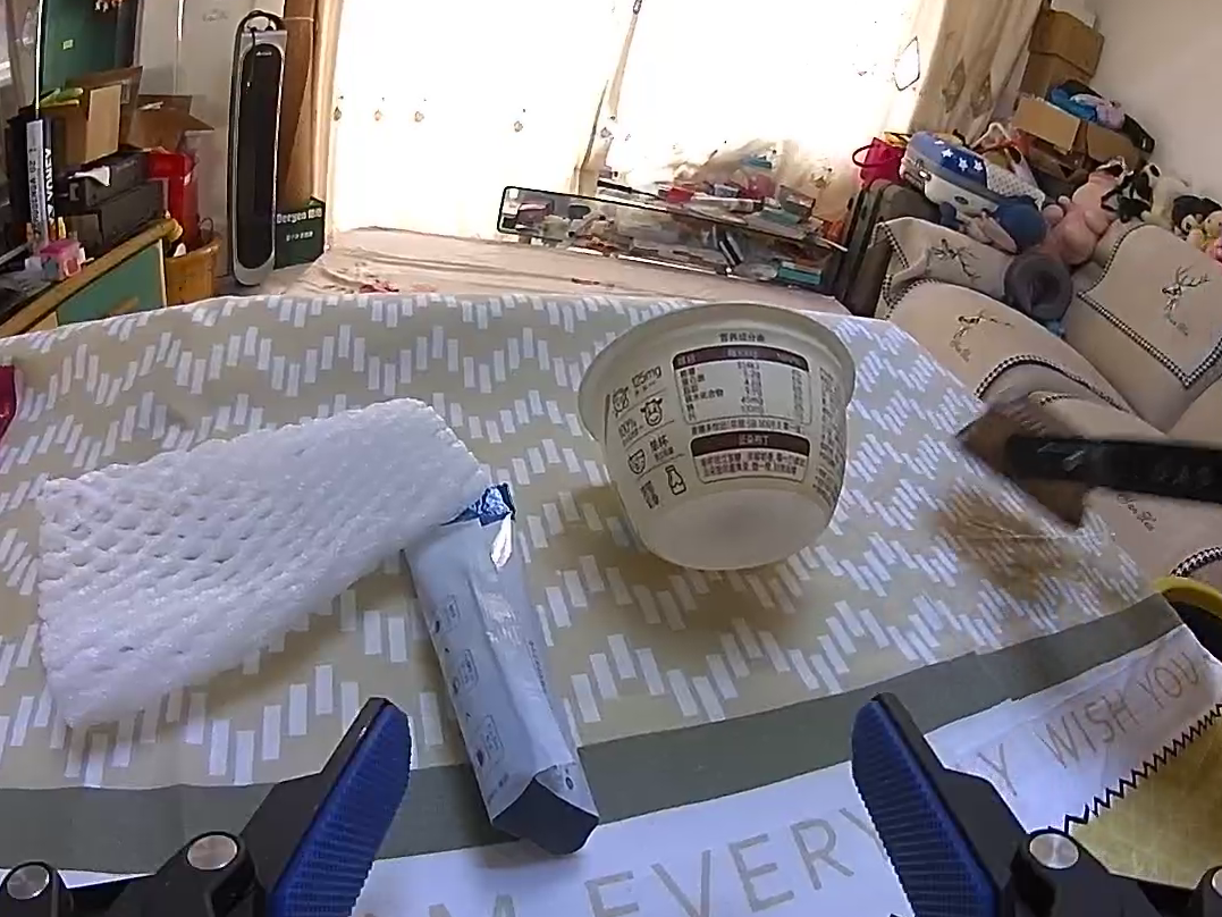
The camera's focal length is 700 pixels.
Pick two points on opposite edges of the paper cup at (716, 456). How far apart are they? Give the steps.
Actual span ≈ 8.0 cm
Opposite edges: (716, 304), (716, 569)
Span in the image = 569 - 304 = 265 px
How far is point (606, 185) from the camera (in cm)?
243.3
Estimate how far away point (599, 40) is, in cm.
210.0
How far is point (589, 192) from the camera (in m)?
2.434
